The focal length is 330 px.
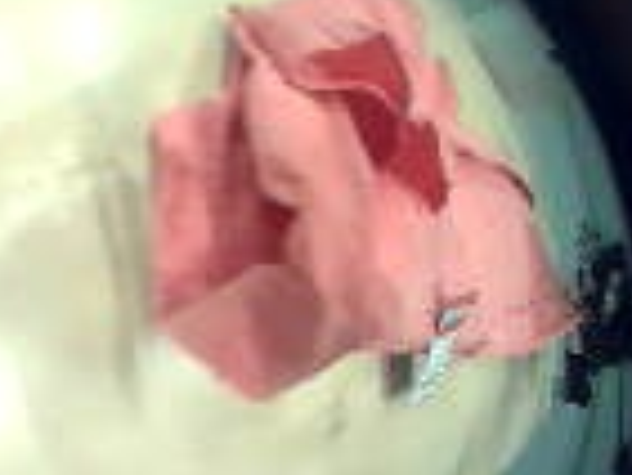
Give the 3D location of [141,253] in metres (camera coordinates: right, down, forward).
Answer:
(-0.083, 0.005, 0.160)

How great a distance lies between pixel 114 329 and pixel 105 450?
2.81 inches

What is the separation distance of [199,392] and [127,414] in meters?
0.04

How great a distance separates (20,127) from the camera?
5.13 inches

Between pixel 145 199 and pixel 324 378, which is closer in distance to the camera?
pixel 145 199

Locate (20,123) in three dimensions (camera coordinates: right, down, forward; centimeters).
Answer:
(-12.8, -7.1, 13.1)

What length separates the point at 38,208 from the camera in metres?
0.13

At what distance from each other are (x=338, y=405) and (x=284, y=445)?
0.156 ft

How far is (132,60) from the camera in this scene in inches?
6.92

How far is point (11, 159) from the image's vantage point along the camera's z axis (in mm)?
125

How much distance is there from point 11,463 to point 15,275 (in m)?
0.11

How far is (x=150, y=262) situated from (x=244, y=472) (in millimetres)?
145

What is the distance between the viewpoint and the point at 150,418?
15.3cm

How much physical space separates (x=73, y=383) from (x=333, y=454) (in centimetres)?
19.4

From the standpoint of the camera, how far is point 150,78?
18.0cm

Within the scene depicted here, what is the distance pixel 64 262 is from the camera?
135mm

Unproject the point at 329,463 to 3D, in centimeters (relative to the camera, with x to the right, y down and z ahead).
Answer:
(2.8, 15.1, 23.8)

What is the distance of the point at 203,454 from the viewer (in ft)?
0.57

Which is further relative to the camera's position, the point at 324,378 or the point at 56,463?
the point at 324,378

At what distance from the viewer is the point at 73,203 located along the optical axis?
0.465 ft
